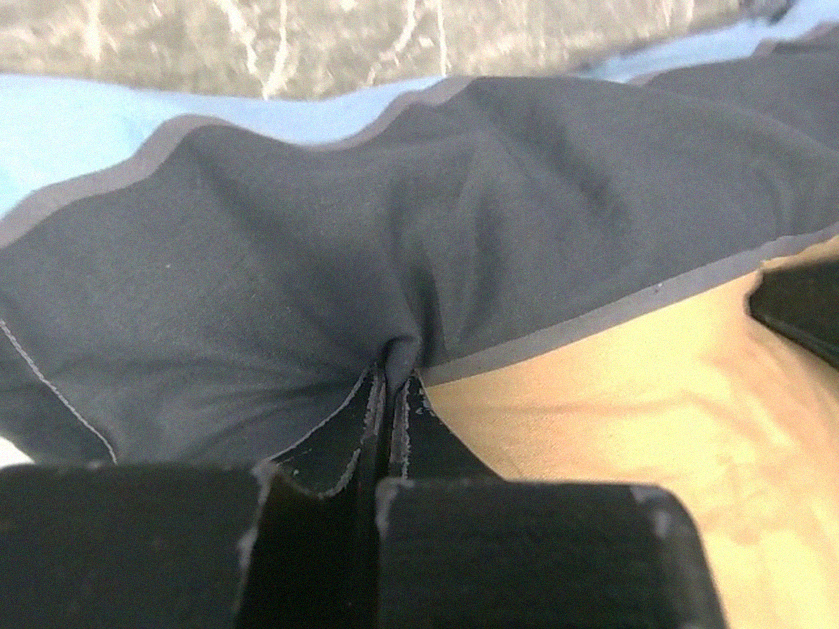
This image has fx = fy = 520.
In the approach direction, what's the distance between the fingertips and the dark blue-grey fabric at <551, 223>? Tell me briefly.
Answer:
It's 2.1 inches.
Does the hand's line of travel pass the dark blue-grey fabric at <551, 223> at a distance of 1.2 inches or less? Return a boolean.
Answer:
false
